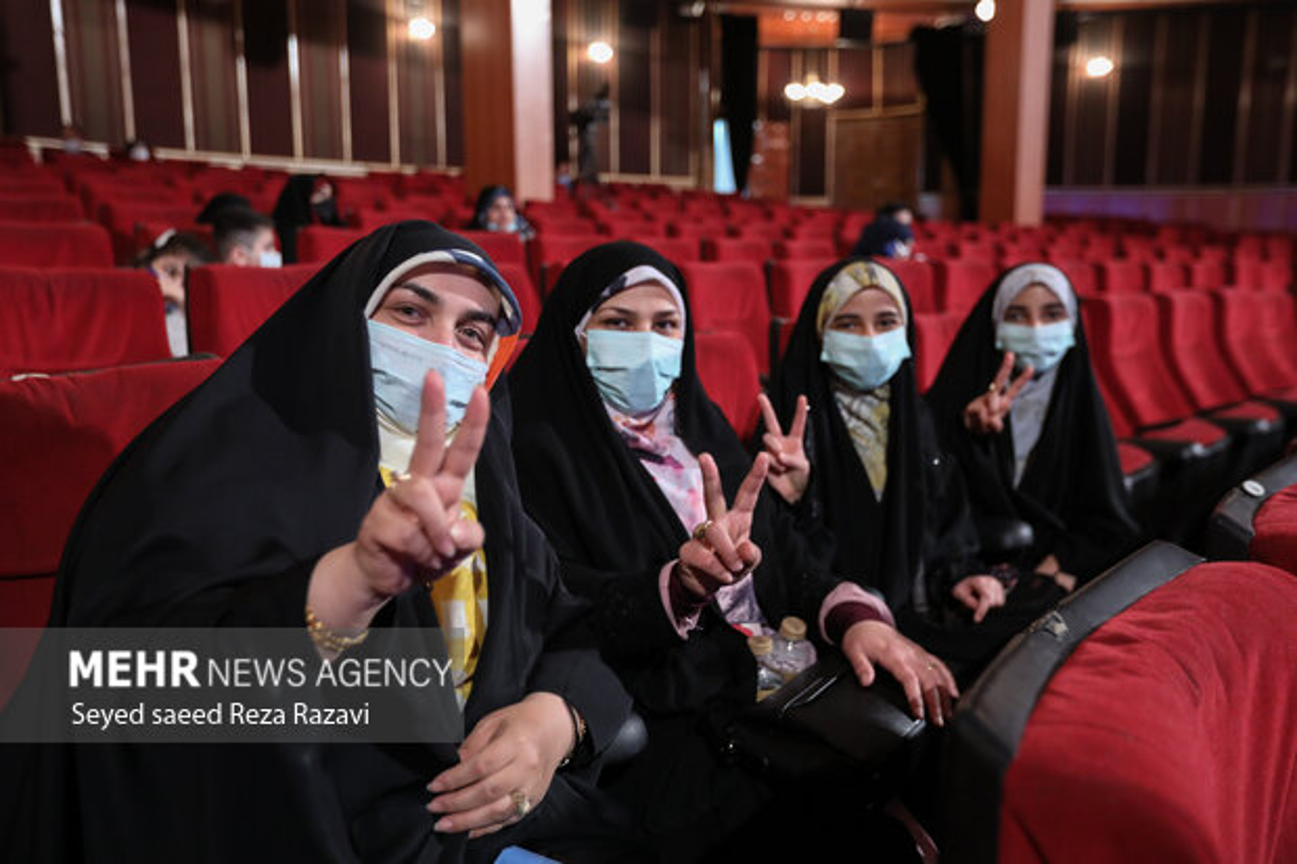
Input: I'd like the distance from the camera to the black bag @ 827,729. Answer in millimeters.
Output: Its depth is about 1520 millimeters.
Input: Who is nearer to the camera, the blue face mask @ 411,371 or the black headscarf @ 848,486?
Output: The closer one is the blue face mask.
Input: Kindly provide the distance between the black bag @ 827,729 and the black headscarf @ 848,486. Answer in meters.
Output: About 0.800 meters.
